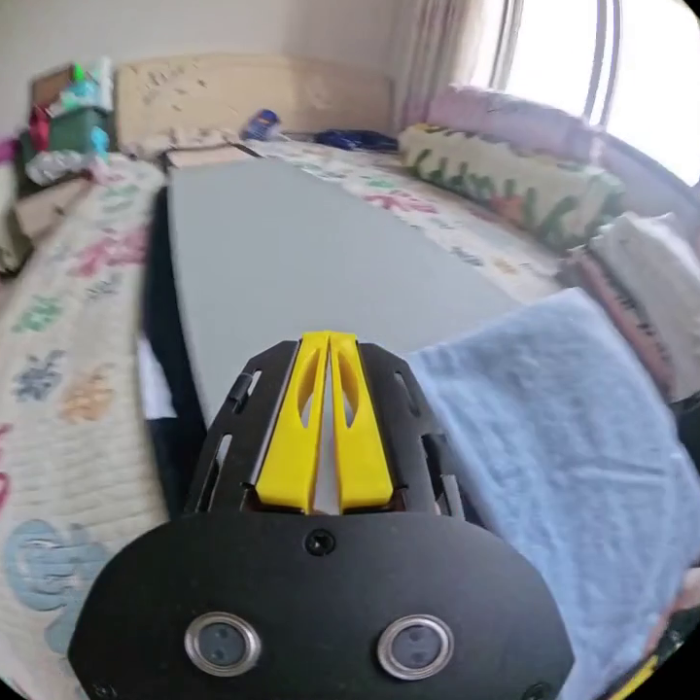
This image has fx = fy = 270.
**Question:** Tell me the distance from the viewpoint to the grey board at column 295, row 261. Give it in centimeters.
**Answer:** Roughly 35.3 cm.

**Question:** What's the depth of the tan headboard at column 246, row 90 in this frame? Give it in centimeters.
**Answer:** Its depth is about 110.6 cm.

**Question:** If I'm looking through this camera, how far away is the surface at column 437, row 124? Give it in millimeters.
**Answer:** Maybe 979 mm.

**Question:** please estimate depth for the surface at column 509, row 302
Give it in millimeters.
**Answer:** 365 mm, roughly.

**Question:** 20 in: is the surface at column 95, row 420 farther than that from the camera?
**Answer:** No.

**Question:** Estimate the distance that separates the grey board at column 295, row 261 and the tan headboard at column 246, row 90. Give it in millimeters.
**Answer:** Roughly 1717 mm.

